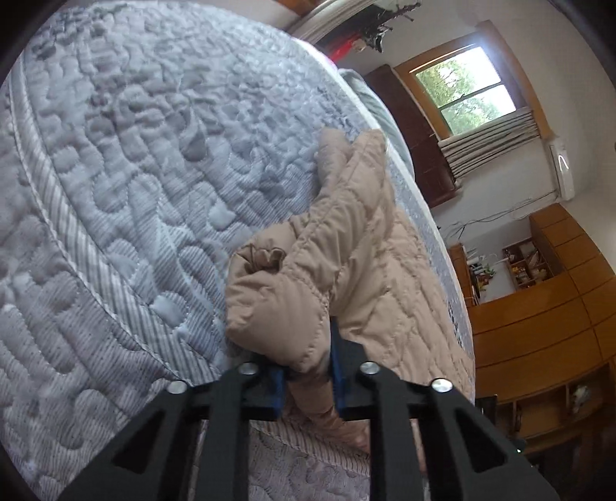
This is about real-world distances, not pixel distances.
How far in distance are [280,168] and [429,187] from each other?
2798 millimetres

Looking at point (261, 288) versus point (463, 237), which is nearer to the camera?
point (261, 288)

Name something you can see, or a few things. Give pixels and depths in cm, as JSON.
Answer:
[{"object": "bed", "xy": [134, 153], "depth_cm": 10.3}, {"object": "jacket", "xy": [346, 246], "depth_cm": 13.3}]

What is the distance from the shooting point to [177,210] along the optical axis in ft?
0.40

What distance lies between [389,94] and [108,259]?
2853mm

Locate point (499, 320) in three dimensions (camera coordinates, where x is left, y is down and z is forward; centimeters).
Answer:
(-176.5, 52.4, 159.5)

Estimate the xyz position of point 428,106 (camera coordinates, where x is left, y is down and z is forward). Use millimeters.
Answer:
(-1380, -1788, 2002)

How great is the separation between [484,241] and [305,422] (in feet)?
11.32

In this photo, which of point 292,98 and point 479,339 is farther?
point 479,339

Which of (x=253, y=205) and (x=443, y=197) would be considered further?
(x=443, y=197)

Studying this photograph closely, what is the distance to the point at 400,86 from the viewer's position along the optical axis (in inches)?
75.51

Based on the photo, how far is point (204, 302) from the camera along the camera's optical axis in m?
0.12

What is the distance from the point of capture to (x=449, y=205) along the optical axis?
2536 millimetres

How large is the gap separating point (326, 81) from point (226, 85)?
340mm

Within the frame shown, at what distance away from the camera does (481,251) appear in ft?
8.67

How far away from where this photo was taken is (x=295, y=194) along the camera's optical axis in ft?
0.65

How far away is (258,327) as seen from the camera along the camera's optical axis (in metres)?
0.08

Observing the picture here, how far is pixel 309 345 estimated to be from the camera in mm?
87
